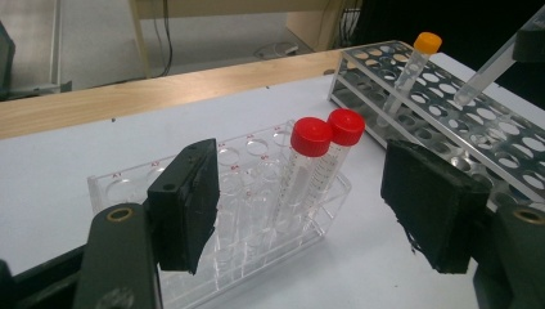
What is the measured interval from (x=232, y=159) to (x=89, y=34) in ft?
7.220

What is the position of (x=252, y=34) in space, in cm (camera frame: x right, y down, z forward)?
(-15.2, -92.7, 214.5)

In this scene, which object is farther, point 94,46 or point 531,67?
point 94,46

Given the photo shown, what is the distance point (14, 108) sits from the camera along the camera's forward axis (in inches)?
13.26

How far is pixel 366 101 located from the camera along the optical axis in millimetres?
330

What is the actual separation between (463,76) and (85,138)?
58.7cm

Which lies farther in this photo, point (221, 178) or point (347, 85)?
point (347, 85)

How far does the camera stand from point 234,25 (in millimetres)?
2216

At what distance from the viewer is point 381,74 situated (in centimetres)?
31.7

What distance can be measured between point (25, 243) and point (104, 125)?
0.453 ft

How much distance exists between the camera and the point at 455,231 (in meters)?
0.071

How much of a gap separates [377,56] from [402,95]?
8.3 cm

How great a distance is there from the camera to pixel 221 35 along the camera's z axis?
207.1 cm

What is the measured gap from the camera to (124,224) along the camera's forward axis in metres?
0.064

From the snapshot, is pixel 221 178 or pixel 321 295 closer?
pixel 221 178

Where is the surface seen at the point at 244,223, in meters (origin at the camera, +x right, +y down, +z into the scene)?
(-0.017, 0.042, 0.169)

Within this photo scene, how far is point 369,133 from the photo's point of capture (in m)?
0.342
